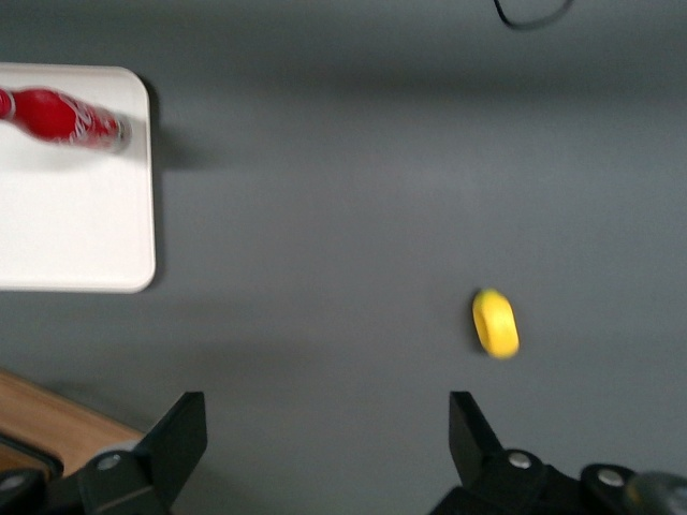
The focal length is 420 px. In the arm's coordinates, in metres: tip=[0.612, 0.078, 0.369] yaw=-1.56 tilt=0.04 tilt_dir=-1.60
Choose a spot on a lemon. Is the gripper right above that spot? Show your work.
Lemon: at (494, 322)
Where the gripper would land: (330, 261)
Error right in the picture ≈ 0.197 m
Error up in the picture ≈ -0.073 m
Picture right, in the arm's axes = (cos(yaw), sin(yaw)) = (cos(-1.56), sin(-1.56)) = (0.011, -1.000)
Picture up, in the arm's axes = (-sin(yaw), cos(yaw)) = (1.000, 0.011)
Move = error right · picture right + error up · picture up = 0.197 · (0.011, -1.000) + (-0.073) · (1.000, 0.011) = (-0.071, -0.198) m
Goal = tip + move = (0.612, 0.078) + (-0.071, -0.198) = (0.541, -0.120) m
Length of the move = √((-0.071)² + (-0.198)²) = 0.210 m
Lined up (within 0.02 m)? 0.210 ≥ 0.02, so no
